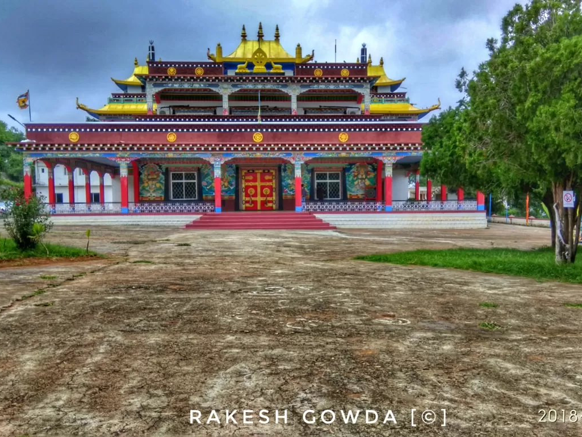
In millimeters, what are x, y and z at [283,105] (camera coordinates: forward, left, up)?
(26924, 458, 6942)

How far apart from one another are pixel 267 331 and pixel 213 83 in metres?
23.4

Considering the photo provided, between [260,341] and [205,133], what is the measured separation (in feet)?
67.3

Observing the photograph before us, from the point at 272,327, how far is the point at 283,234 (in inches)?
488

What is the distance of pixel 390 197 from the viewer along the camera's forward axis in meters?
22.5

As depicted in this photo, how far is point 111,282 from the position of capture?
22.7 feet

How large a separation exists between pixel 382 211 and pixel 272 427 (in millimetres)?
20944

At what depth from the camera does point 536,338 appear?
13.7 feet

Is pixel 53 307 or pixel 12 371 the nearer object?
pixel 12 371

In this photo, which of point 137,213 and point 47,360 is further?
point 137,213

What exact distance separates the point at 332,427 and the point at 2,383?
91.8 inches

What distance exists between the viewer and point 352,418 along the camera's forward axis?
8.64 ft

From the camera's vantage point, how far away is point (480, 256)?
10.3 m

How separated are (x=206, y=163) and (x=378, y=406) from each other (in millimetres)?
22955

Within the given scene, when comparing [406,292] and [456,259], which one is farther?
[456,259]

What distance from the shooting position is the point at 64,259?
9681 mm

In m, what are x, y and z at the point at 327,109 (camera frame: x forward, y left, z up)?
(26.91, -2.27, 6.74)

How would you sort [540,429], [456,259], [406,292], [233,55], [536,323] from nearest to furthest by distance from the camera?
1. [540,429]
2. [536,323]
3. [406,292]
4. [456,259]
5. [233,55]

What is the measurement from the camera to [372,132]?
2299 centimetres

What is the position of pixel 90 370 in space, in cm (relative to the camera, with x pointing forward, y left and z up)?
(337, 149, -113)

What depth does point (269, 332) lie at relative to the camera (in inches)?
170

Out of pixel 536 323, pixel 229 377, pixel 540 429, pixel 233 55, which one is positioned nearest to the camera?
pixel 540 429

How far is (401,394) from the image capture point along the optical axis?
2.92m
